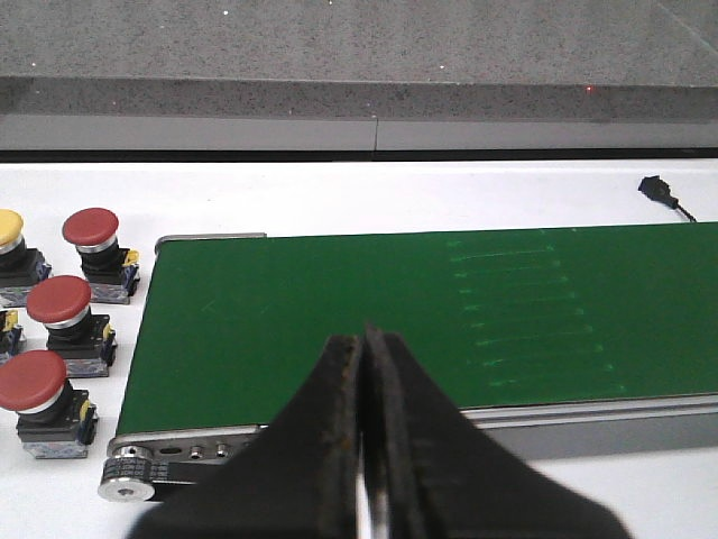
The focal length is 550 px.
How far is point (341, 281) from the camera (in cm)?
38.5
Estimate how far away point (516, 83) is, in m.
0.54
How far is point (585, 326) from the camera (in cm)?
36.7
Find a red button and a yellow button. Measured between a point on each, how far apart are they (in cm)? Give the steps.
Red button: pixel (34, 375), depth ≈ 31.4 cm
Yellow button: pixel (11, 221), depth ≈ 40.2 cm
Difference in the image plane ≈ 11.3 cm
Depth difference = 40.2 − 31.4 = 8.8 cm
Distance = √(difference in the image plane² + depth difference²) = √(11.3² + 8.8²) = 14.3 cm
